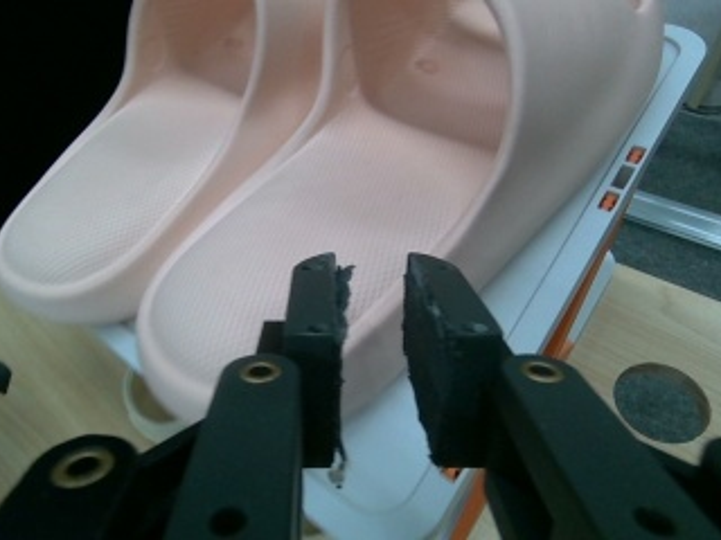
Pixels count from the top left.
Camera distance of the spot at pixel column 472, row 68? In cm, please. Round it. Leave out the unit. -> 21
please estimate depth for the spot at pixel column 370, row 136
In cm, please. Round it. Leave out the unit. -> 20
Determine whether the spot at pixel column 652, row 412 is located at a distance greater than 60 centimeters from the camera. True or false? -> false
